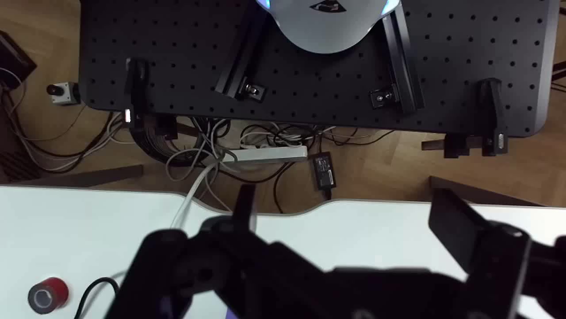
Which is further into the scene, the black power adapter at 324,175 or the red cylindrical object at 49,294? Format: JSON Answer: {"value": "black power adapter"}
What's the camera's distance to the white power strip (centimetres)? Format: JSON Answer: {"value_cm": 124.5}
